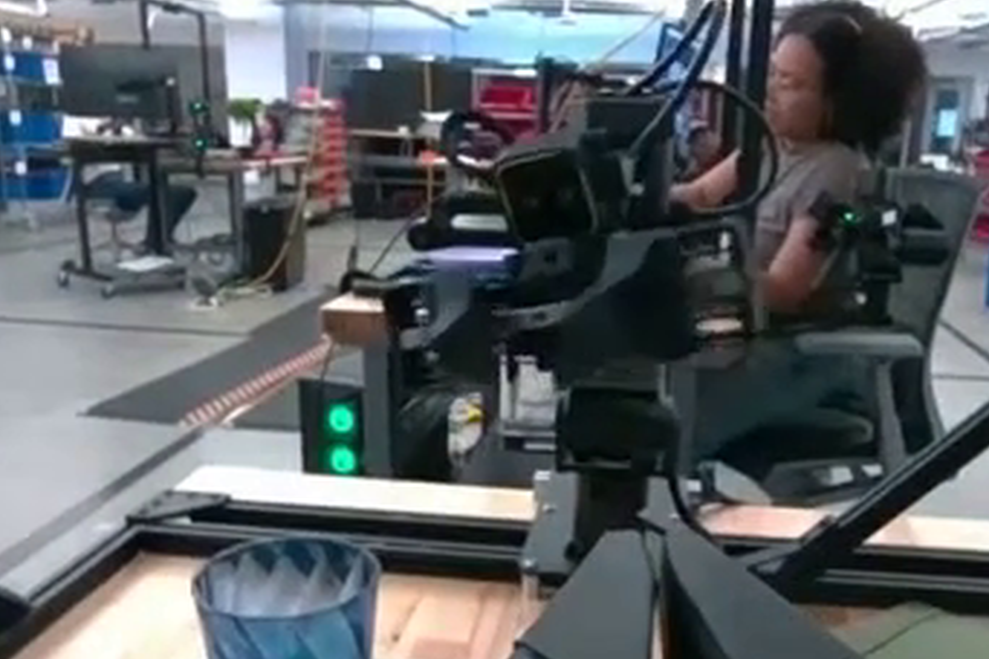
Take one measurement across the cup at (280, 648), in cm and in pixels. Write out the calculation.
Real size ≈ 7.6 cm
Edges: (206, 648), (371, 648)
Size in pixels = 371 - 206 = 165 px
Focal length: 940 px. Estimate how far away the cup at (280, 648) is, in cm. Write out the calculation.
Depth = focal length * real size / size in pixels = 940 * 7.6 / 165 = 43.3 cm
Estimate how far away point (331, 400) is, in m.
2.335
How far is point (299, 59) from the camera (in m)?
5.380
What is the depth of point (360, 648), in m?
0.461
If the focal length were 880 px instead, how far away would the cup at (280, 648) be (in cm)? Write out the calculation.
Depth = focal length * real size / size in pixels = 880 * 7.6 / 165 = 40.5 cm
